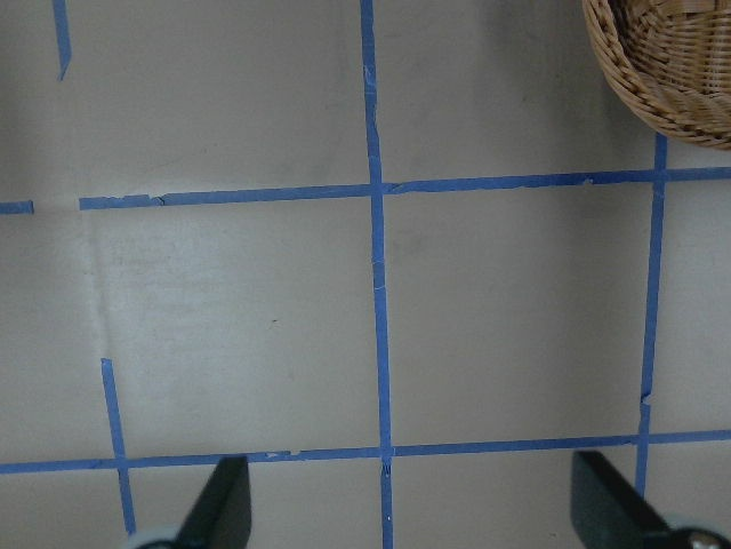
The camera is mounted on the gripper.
Quick one: is the basket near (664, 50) leftward of the tool tip? (yes/no) -> no
in gripper frame, up/down to the basket? -> About 20.8 centimetres up.
Is the basket still farther away than 60 centimetres along the line the tool tip is pointing? (yes/no) -> no
